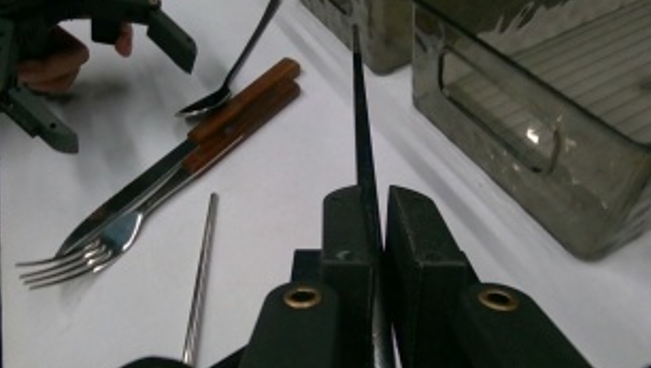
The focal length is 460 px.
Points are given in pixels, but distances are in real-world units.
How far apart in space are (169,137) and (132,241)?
0.287 feet

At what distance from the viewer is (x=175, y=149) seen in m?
0.300

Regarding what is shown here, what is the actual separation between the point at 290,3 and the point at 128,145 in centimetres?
20.0

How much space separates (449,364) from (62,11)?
0.305 meters

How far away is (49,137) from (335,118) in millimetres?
166

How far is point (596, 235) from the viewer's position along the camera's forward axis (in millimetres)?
202

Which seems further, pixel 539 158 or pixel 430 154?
pixel 430 154

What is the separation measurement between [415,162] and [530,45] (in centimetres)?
13.8

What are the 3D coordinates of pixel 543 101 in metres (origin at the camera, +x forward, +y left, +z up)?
(0.190, -0.090, 0.034)

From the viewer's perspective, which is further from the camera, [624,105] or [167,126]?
[167,126]

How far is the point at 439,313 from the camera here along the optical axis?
0.246 feet

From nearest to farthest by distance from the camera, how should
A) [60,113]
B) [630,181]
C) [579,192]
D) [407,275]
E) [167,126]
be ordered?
[407,275], [630,181], [579,192], [167,126], [60,113]

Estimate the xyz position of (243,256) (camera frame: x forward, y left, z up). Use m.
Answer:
(0.244, 0.043, -0.038)

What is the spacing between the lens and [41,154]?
0.326 m

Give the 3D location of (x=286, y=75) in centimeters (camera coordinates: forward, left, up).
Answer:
(33.0, 2.8, 7.7)

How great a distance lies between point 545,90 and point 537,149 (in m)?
0.035

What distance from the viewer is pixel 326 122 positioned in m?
0.306

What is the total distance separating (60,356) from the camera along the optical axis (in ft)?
0.724

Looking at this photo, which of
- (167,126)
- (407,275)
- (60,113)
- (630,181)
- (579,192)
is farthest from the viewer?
(60,113)

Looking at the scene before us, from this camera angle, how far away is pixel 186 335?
0.721 ft

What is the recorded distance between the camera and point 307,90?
0.332 metres

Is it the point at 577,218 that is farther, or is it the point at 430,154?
the point at 430,154

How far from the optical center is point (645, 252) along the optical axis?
0.215m
